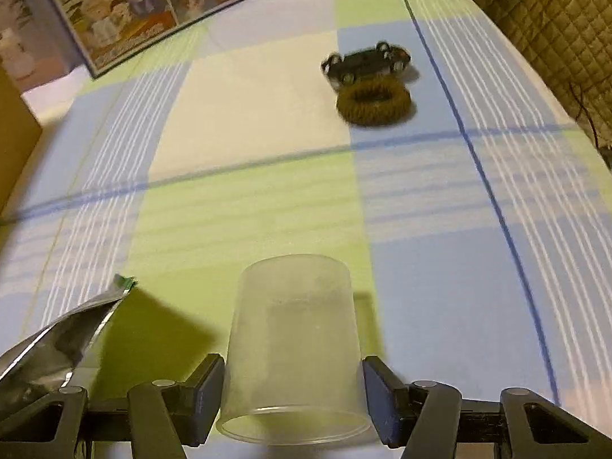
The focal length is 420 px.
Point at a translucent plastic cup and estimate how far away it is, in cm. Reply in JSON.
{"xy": [292, 374], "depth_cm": 12.6}
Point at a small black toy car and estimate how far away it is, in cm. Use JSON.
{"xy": [383, 59], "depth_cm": 28.3}
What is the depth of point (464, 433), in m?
0.09
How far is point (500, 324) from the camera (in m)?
0.18
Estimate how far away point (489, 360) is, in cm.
17.4
